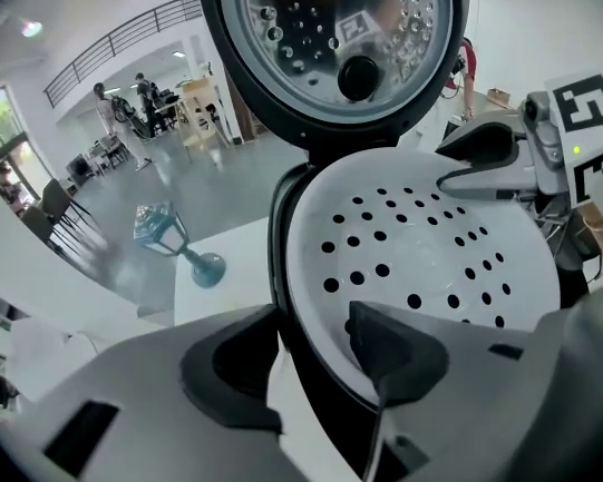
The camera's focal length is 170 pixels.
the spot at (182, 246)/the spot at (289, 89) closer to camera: the spot at (289, 89)
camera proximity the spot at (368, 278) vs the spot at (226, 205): the spot at (368, 278)
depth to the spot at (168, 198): 1.462 m
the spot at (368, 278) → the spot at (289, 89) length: 0.177 m
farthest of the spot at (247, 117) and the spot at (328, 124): the spot at (247, 117)
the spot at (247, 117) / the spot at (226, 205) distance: 1.193 m
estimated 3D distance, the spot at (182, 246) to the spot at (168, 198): 1.759 m
